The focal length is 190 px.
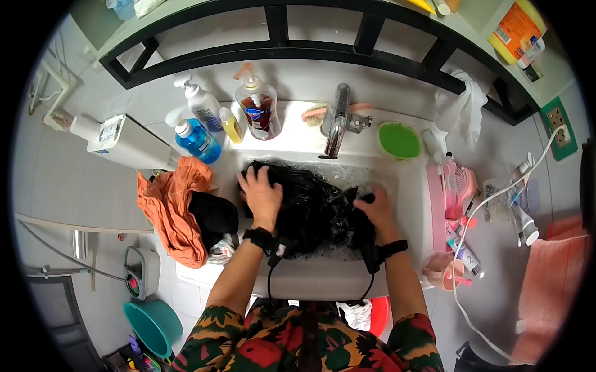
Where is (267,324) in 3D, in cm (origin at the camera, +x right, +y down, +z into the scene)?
(-7.4, 27.9, 30.1)

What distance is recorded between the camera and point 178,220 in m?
0.286

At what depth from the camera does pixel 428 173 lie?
1.527 feet

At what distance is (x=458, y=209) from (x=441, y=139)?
240mm

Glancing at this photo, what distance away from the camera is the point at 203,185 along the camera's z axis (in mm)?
360

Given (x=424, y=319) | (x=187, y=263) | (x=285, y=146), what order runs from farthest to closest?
(x=285, y=146) > (x=187, y=263) > (x=424, y=319)

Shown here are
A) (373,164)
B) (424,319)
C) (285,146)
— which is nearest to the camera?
(424,319)

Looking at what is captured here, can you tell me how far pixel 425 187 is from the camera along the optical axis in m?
0.461

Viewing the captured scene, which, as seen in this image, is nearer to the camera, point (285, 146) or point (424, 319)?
point (424, 319)

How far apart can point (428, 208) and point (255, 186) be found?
45.7 centimetres

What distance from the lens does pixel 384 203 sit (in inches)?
16.94

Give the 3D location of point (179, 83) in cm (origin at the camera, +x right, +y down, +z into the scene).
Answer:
(-24.2, -19.7, 27.0)

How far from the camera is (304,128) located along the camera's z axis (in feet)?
1.608

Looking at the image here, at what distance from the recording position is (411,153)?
51.9cm

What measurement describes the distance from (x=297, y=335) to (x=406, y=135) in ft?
1.843

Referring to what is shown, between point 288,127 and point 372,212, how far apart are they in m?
0.300

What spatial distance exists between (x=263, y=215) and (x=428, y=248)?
446 mm

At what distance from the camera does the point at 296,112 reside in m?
0.477

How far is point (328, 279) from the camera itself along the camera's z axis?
0.392 m

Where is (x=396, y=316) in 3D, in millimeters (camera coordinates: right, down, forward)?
(183, 261, 279)

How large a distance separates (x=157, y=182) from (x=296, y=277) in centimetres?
37.7

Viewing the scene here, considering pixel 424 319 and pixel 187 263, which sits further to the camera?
pixel 187 263
